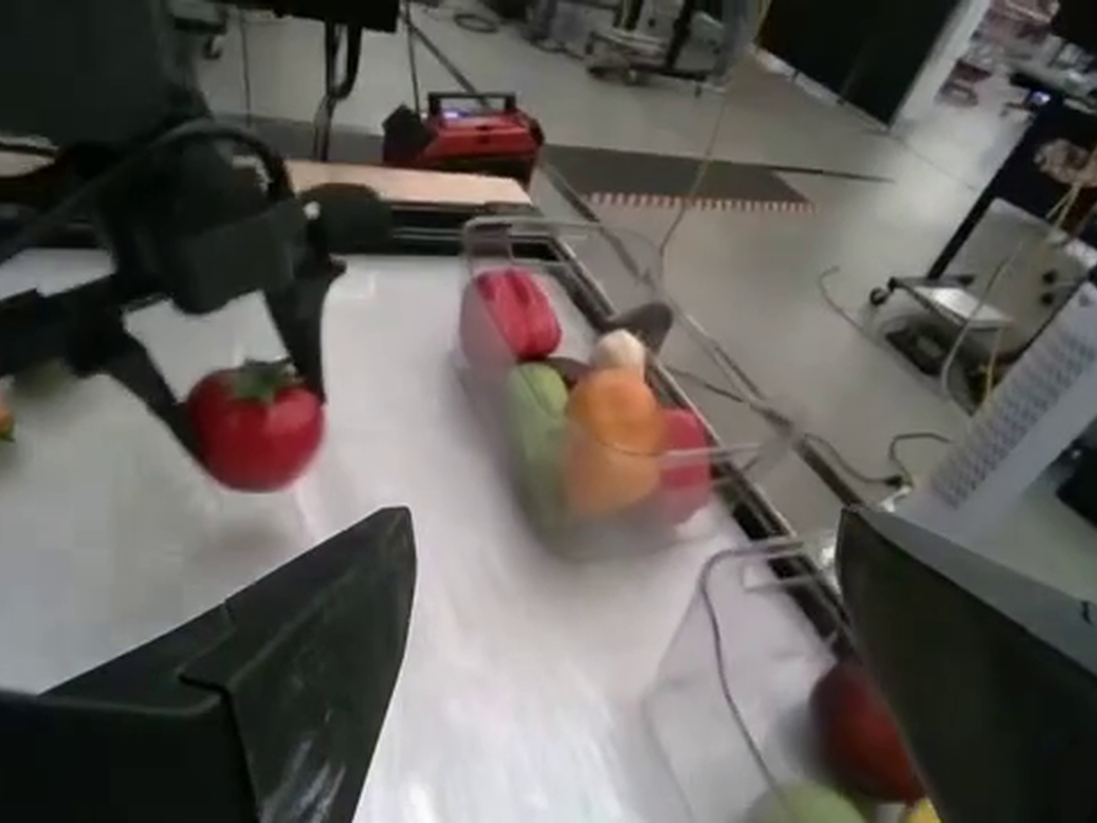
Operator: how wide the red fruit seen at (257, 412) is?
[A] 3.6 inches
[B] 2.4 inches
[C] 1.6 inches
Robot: B
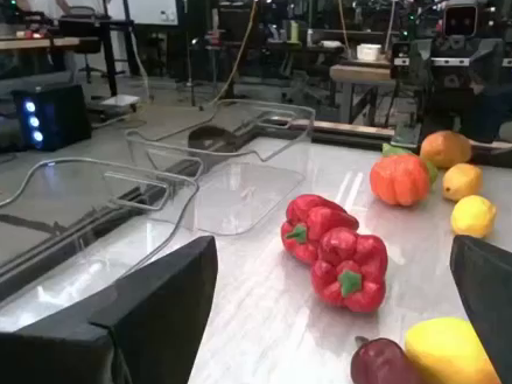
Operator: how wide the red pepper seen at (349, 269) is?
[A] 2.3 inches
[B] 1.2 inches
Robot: A
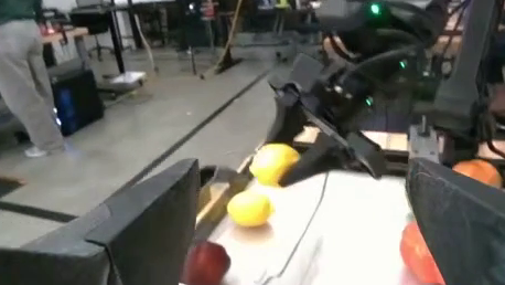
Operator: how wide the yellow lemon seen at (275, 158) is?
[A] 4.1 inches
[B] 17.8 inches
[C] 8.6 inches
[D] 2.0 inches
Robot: D
